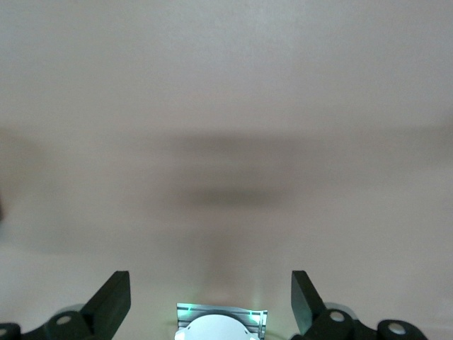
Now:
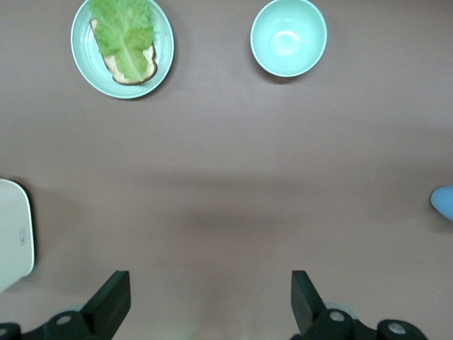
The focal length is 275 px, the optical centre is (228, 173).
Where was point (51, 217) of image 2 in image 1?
[7, 160]
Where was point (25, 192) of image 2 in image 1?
out of view
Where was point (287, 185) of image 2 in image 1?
[312, 106]
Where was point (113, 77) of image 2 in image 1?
out of view
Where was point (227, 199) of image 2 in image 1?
[230, 129]
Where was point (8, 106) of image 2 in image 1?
out of view
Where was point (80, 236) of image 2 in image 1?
[47, 184]
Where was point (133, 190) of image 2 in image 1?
[104, 121]
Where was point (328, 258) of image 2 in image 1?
[364, 206]
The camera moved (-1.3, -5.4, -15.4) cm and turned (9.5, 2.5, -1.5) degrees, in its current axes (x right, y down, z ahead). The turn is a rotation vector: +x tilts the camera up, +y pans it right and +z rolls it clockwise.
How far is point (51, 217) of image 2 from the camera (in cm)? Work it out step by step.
Match in image 1: (7, 160)
Lens distortion: small
Corrected for the turn = (7, 160) rotated by (-9.5, -2.5, 1.5) degrees = (-15, 200)
Shift in x = -15 − 51 = -66 px
Pixels from centre = -15 − 228 = -243 px
Depth = (focal length × move right − pixels from centre × move ahead) / shift = (275 × (-1.3) − (-243) × (-15.4)) / (-66) = (-357.5 − 3742.2) / (-66) = -4099.7 / (-66) = 62.1 cm
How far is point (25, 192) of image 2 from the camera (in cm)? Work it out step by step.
Match in image 1: out of view, so can't triangulate
Depth ≈ 60.7 cm
